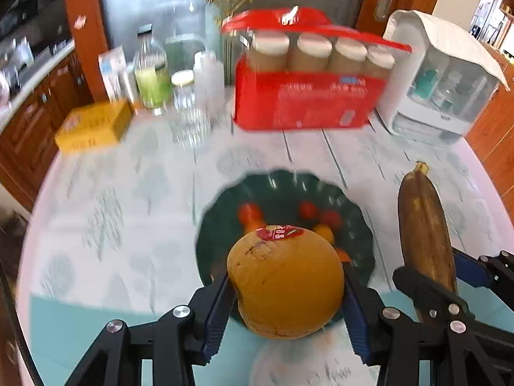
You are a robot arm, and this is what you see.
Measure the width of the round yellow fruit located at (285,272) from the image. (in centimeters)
Probably around 4.6 cm.

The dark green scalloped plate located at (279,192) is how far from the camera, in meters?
Depth: 0.357 m.

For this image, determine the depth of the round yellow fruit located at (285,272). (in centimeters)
Estimated at 8.5 cm.

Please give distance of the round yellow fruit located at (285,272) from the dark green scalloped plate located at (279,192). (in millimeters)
Around 276 mm, point to point.

